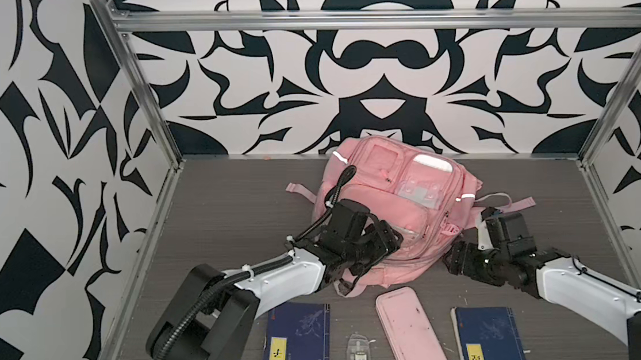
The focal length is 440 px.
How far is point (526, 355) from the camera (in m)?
0.884
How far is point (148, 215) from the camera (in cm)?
117.2
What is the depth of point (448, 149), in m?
1.289
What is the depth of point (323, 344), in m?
0.887
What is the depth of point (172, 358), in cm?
48.0
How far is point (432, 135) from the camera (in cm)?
124.8
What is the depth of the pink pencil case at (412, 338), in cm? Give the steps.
Opposite edges: (391, 348), (434, 327)
Actual size ≈ 9.7 cm
Size in pixels = √((434 − 391)² + (348 − 327)²) = 48 px
Depth = focal length × actual size / size in pixels = 440 × 9.7 / 48 = 88.9 cm
